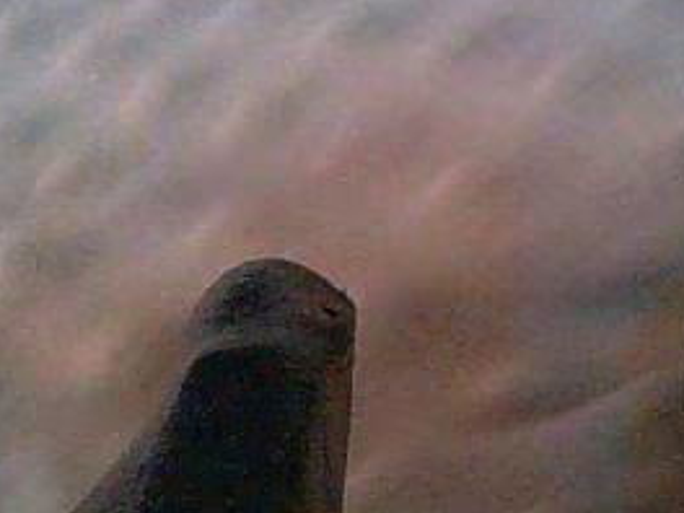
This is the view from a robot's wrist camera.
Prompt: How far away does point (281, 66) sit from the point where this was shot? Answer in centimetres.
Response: 14.0 centimetres.

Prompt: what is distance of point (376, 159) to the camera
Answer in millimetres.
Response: 123 millimetres.

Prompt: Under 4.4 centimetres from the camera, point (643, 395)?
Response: No.

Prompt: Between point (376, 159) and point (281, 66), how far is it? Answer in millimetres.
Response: 25 millimetres.

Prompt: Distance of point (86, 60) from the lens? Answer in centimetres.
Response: 15.5 centimetres.

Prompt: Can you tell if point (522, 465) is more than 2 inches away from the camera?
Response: Yes.

